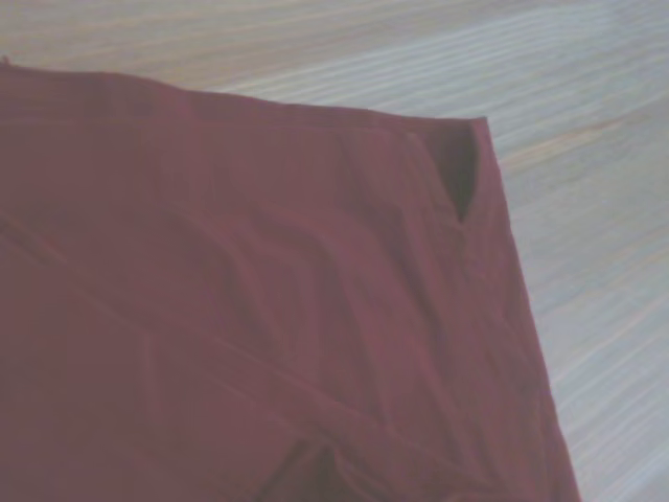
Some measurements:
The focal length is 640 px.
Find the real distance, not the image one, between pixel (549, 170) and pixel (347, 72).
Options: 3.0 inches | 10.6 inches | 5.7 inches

3.0 inches

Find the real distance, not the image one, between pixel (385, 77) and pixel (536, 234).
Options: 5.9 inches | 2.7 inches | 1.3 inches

2.7 inches

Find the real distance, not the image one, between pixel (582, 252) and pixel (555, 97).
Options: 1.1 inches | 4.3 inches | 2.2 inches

2.2 inches

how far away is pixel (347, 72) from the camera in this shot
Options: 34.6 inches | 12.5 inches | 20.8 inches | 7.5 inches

7.5 inches

